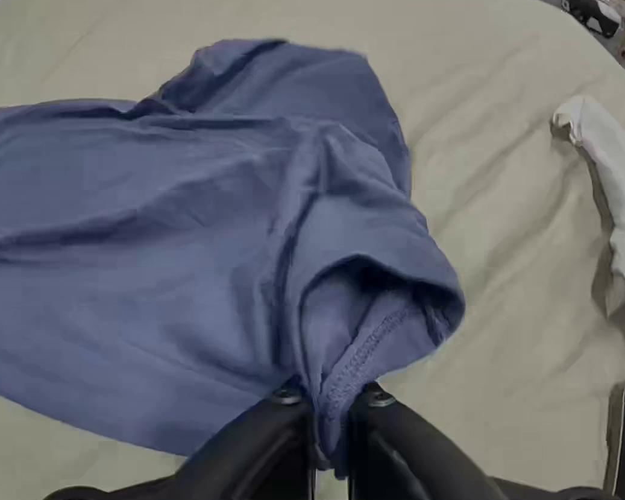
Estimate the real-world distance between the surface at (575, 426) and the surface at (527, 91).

376 mm

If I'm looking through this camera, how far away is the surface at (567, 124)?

293 mm

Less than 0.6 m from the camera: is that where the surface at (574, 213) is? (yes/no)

Yes

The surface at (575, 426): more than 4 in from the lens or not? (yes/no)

Yes

